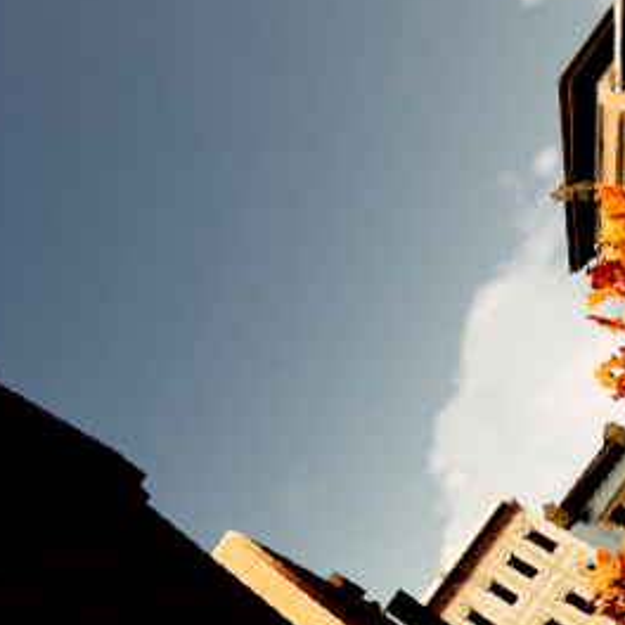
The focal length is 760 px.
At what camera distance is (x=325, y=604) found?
1503 centimetres

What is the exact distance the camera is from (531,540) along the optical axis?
3916cm

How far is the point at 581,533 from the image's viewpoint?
3804 centimetres

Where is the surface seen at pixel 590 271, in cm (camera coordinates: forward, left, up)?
(1799, -583, 52)

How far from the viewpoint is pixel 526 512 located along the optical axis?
39.9 metres

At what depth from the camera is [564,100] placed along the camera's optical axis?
27860mm

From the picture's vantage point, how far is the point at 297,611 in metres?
14.9

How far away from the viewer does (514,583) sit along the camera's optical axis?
125 ft

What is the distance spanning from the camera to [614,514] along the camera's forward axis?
38425 mm

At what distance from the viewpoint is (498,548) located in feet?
129
